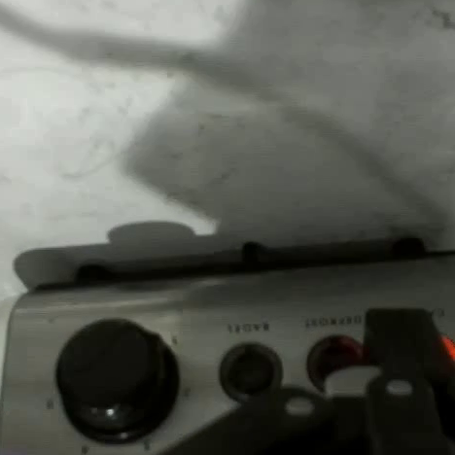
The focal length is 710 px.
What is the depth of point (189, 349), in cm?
19.3
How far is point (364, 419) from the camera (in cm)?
12.0
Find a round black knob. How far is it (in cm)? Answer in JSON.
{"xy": [114, 379], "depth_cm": 17.3}
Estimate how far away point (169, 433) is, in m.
0.182
